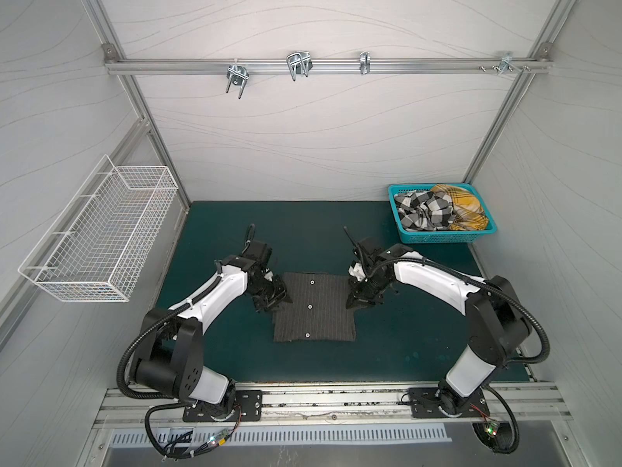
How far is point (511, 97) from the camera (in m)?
0.912
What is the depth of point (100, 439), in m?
0.705
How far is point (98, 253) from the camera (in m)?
0.689
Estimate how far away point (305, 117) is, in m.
0.966
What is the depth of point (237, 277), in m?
0.596
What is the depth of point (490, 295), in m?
0.523
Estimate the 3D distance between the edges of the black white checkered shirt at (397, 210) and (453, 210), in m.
0.199
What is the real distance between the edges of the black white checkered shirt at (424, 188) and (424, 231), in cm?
17.0
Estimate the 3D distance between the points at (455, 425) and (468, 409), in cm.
7.1
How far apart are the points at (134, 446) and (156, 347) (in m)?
0.447
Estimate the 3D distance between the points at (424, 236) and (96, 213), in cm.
102.0
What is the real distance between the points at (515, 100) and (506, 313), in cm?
75.6
